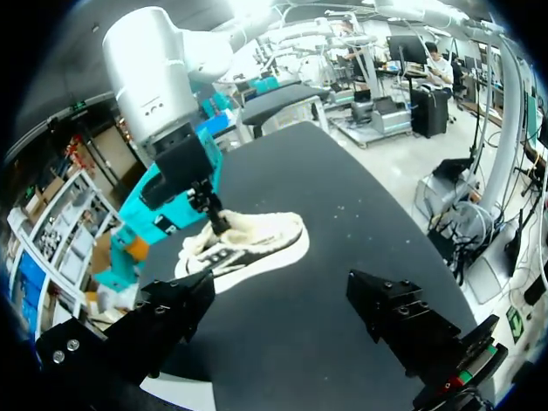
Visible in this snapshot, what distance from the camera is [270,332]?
0.218m

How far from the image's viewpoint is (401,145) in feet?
4.867

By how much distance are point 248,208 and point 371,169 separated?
4.453 feet

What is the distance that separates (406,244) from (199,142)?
32.4cm

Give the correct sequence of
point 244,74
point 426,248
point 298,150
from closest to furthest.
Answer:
point 426,248 → point 298,150 → point 244,74

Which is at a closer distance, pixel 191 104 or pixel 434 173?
pixel 191 104

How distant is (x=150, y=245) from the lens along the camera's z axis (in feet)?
1.657

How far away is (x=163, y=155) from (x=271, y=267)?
23.3cm

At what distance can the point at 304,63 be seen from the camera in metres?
3.668

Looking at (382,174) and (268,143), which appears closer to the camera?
(268,143)

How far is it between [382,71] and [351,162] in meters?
2.056

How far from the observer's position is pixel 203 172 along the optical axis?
0.218m

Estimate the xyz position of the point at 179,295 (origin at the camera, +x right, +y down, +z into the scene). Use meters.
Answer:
(-0.042, 0.039, 0.066)

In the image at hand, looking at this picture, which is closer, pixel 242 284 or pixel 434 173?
pixel 242 284

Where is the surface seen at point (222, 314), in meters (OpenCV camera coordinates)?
(-0.087, 0.181, 0.262)

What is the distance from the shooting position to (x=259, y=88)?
2.419 metres

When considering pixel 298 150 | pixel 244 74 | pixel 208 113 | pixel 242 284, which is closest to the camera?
pixel 242 284

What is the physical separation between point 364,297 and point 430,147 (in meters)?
2.079

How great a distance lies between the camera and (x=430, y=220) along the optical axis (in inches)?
28.80

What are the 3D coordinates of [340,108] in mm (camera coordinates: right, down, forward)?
(1109, -1642, 2665)

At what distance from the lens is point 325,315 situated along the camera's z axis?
0.209 metres

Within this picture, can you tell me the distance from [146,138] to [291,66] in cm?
510.2

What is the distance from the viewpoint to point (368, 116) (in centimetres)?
186.3
